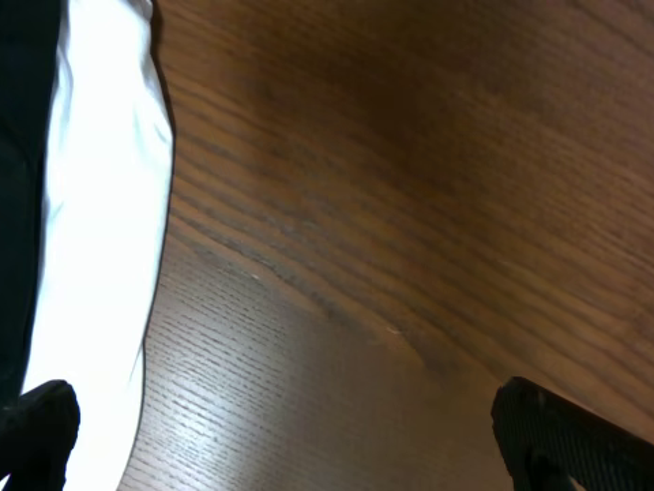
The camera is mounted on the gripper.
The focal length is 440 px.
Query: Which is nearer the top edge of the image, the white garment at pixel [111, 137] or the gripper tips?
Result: the white garment at pixel [111, 137]
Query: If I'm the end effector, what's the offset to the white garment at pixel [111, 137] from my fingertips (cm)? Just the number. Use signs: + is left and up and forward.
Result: 8.7, 2.4, 15.0
